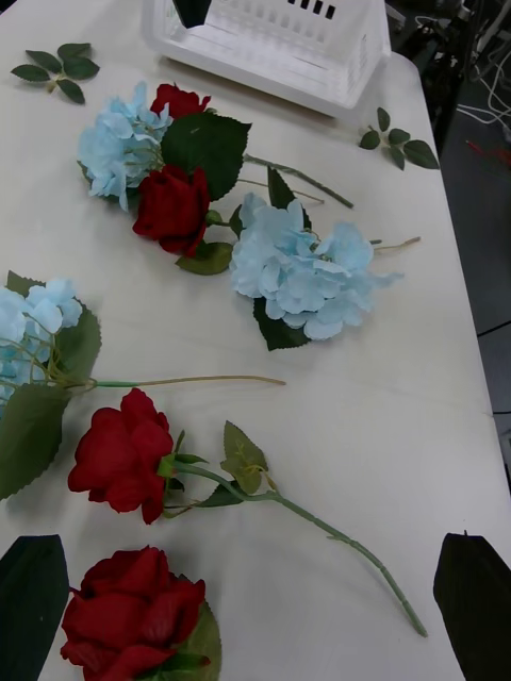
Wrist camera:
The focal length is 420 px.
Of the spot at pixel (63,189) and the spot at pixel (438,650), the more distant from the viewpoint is the spot at pixel (63,189).
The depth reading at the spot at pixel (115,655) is 22.6 cm.
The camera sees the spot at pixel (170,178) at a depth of 40.6 cm.
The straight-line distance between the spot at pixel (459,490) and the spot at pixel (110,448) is 33.0 cm.
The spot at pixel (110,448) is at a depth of 27.9 cm.
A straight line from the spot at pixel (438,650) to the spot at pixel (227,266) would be 39.6 cm long.
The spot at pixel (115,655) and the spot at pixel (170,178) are 37.8 cm apart.
